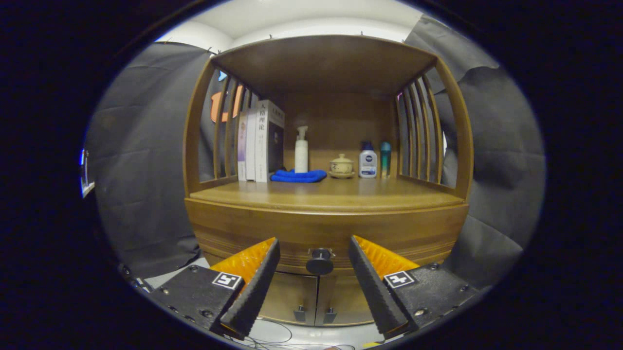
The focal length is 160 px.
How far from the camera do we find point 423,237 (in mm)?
201

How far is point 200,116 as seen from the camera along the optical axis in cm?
24.3

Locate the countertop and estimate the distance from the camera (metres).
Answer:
(326, 194), 0.292 metres

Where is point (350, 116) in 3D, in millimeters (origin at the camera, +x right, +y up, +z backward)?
(126, 253, -524)

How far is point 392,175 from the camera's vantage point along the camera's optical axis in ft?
1.733

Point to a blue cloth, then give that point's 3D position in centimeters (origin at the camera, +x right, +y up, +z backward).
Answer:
(298, 176), at (-4.9, 0.3, -43.7)

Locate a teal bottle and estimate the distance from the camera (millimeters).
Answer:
[385, 158], 509 millimeters

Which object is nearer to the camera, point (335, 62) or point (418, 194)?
point (418, 194)

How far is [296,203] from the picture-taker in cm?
23.5

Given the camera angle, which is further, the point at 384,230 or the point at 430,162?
the point at 430,162

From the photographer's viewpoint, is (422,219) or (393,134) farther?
(393,134)

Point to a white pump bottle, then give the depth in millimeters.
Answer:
(302, 153), 518 millimeters

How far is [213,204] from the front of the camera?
0.225 m

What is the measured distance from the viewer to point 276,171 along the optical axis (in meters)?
0.455

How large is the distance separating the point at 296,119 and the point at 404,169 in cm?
44.1

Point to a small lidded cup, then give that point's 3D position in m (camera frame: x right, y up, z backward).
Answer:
[341,166], at (0.080, 0.038, -0.474)

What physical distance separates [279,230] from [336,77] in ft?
1.647

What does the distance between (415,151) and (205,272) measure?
54.2cm

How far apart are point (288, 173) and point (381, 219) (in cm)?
31.1

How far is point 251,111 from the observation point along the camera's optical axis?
39.7 cm

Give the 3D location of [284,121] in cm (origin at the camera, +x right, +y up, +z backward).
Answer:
(-11.8, 23.9, -54.0)

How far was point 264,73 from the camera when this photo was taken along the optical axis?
34.8cm
